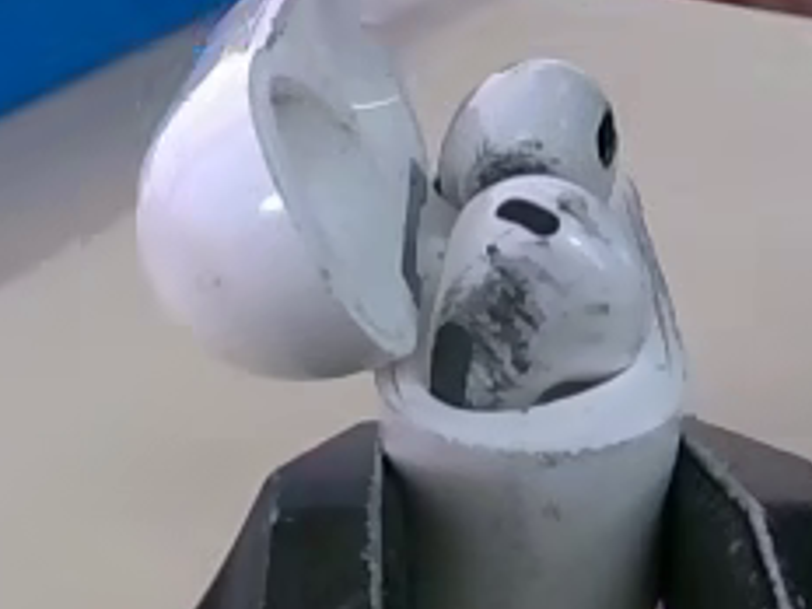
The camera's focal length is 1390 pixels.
If you use the earbud as a reference, is the lid on the left or the right in the photo?
Options: left | right
left
Assess: is the earbud too wide for a finger spread of 28 mm?
Options: No | Yes
No
